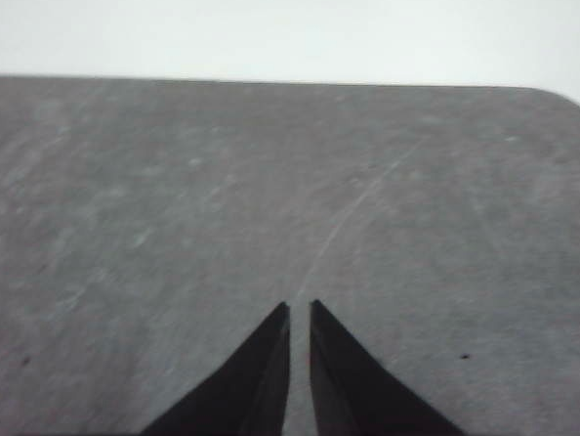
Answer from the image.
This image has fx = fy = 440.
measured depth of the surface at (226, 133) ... 0.518 metres.
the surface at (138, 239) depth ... 0.342 metres.
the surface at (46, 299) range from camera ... 0.286 metres.
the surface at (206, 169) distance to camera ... 0.442 metres.
